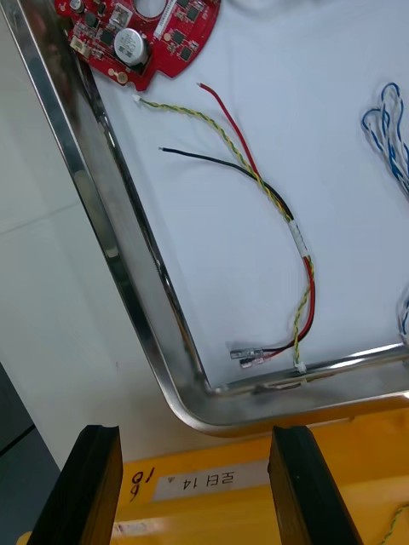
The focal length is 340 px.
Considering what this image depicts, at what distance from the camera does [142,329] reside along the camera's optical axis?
211mm

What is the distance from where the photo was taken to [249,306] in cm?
22.7

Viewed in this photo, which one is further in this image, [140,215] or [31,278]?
[31,278]

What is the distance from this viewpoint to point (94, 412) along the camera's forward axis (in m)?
0.28

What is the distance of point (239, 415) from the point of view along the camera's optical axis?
22.7cm

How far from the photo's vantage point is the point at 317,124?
189 mm

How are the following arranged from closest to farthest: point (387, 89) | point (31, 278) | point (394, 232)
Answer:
point (387, 89) < point (394, 232) < point (31, 278)

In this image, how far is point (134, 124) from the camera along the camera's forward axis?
205mm

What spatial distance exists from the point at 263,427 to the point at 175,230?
0.14 meters

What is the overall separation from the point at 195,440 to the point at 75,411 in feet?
0.34

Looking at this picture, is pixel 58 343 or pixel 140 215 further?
pixel 58 343

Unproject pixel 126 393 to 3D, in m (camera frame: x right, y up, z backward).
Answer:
(-0.057, -0.098, -0.271)

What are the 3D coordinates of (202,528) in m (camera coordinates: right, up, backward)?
(0.003, -0.159, -0.206)

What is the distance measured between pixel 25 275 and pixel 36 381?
9.4 cm

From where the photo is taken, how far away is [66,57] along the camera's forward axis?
0.623 feet

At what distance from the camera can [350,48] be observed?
0.18m

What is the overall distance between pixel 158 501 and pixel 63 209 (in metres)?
0.22

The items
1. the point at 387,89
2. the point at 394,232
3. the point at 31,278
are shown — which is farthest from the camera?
the point at 31,278

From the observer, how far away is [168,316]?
0.748 ft

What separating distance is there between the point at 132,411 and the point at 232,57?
26.1 cm

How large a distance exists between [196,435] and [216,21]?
285mm

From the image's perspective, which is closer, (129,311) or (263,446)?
(129,311)

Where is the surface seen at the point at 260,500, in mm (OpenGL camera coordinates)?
(37, -134, -195)
